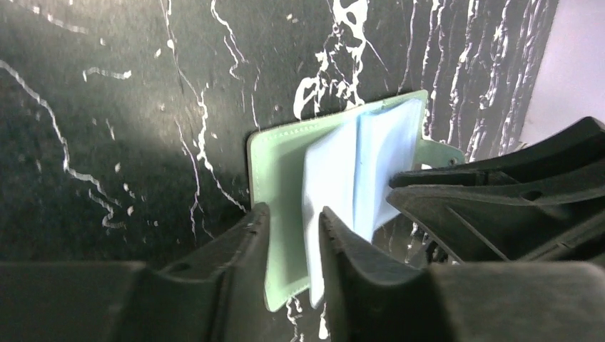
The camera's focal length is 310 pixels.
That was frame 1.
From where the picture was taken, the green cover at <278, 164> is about 0.15 m away.
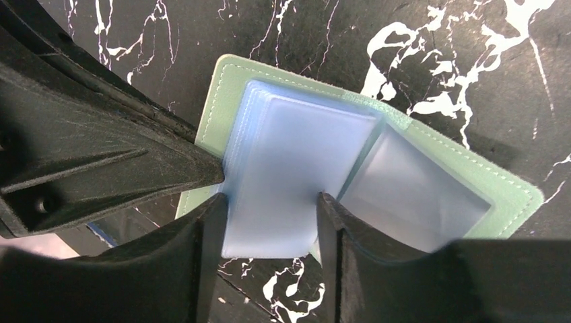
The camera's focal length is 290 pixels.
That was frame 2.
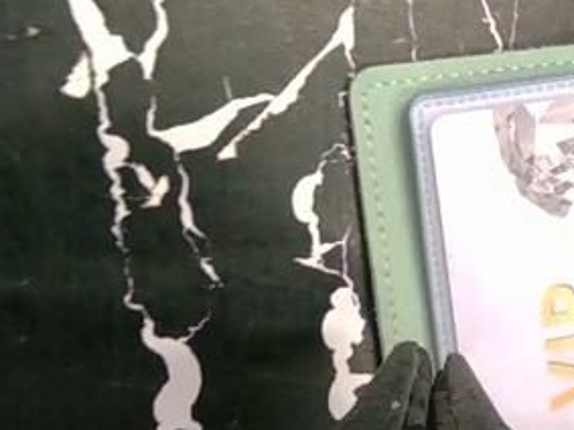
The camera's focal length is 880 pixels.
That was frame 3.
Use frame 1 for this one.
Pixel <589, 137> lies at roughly 0.17 m from the camera.
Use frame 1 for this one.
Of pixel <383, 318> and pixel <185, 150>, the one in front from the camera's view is pixel <383, 318>.
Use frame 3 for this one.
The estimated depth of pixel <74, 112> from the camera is 0.16 m.
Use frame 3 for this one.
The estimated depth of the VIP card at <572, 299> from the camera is 0.18 m.
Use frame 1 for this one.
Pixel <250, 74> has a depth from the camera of 0.13 m.
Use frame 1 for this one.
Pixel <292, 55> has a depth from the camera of 0.14 m.
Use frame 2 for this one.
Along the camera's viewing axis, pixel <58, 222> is 0.12 m out.
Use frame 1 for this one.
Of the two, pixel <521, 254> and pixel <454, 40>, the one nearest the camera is pixel <521, 254>.
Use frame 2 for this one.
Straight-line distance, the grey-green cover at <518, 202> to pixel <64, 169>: 0.19 m.
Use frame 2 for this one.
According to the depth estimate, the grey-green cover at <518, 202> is 0.12 m from the camera.
